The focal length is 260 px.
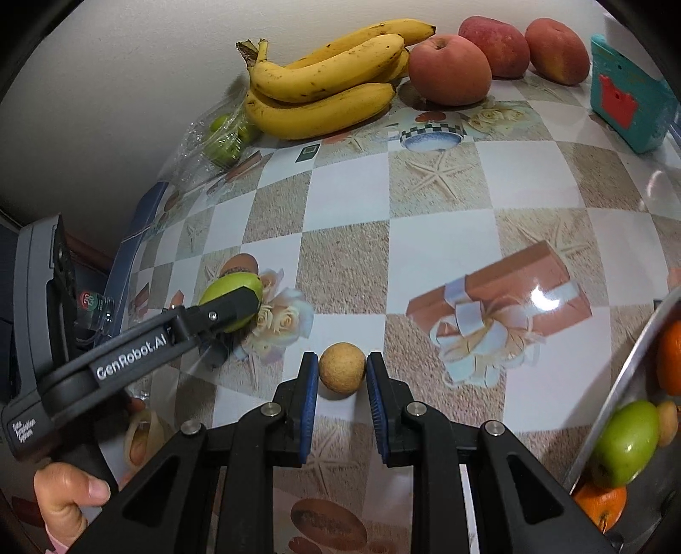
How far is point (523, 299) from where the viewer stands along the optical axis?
11.2 cm

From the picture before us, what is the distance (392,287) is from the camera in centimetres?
14.9

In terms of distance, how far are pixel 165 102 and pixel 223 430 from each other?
0.531 metres

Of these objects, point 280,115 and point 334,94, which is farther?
point 280,115

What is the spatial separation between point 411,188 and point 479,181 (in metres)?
0.048

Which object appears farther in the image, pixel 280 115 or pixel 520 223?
pixel 280 115

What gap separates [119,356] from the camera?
7.0 centimetres

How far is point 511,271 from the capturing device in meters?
0.119

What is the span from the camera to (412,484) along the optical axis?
0.108 metres

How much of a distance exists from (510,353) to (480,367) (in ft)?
0.057

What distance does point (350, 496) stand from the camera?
0.119m

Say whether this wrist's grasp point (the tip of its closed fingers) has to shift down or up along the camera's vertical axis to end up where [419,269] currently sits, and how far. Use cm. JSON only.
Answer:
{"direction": "up", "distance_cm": 5.0}

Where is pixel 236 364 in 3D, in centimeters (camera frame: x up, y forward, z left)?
(-5.5, 18.6, 7.9)

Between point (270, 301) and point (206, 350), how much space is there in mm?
84

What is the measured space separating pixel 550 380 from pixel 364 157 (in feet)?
0.652

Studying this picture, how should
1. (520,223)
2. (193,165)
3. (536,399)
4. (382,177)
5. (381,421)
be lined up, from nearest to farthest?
1. (381,421)
2. (536,399)
3. (520,223)
4. (382,177)
5. (193,165)

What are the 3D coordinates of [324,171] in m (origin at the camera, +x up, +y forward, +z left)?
(0.103, 0.204, 0.012)

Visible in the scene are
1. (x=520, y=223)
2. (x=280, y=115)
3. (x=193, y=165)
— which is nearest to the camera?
(x=520, y=223)

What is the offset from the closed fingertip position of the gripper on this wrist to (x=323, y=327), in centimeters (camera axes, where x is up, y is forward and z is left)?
(1.5, 3.2, 1.1)

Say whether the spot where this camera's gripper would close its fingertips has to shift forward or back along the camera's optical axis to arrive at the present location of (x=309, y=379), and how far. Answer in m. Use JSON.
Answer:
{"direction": "back", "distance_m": 0.035}

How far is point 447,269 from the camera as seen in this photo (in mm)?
137

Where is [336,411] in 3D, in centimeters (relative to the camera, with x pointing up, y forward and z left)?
(-6.9, 14.1, 0.2)

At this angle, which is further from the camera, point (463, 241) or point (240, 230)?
point (240, 230)

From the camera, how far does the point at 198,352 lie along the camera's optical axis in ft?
0.702

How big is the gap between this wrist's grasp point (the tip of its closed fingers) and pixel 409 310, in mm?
48

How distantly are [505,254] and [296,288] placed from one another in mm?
136

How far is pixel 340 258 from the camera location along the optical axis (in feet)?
0.562
